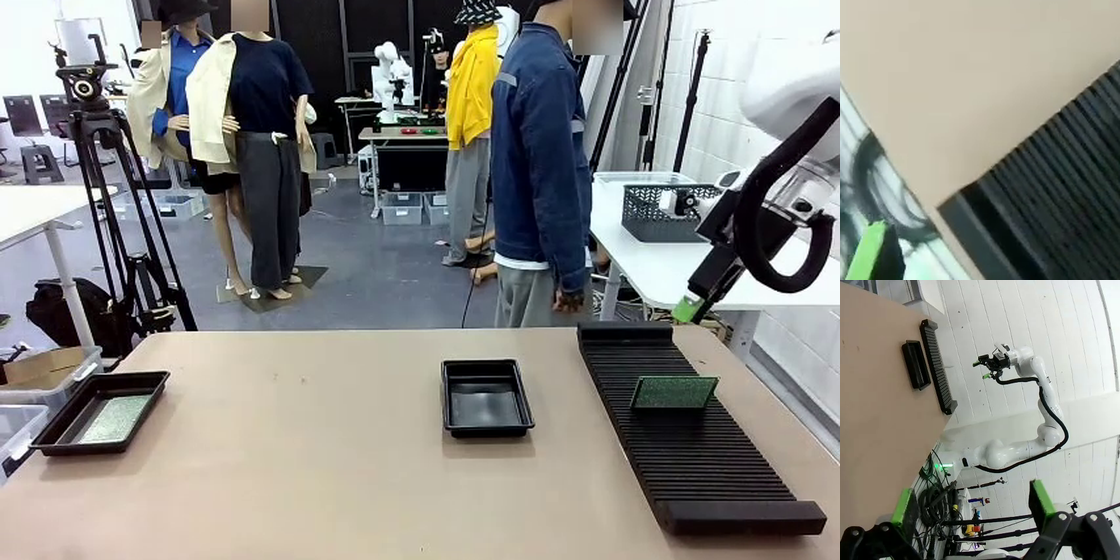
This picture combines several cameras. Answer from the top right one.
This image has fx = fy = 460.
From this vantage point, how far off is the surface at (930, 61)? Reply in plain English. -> From the lens, the surface at (930, 61) is about 41.6 centimeters away.
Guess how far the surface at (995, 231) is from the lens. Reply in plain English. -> The distance from the camera to the surface at (995, 231) is 36.5 centimeters.
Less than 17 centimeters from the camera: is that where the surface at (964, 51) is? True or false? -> false
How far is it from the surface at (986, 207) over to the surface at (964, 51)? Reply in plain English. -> The segment joining the surface at (986, 207) and the surface at (964, 51) has a length of 13.5 centimeters.
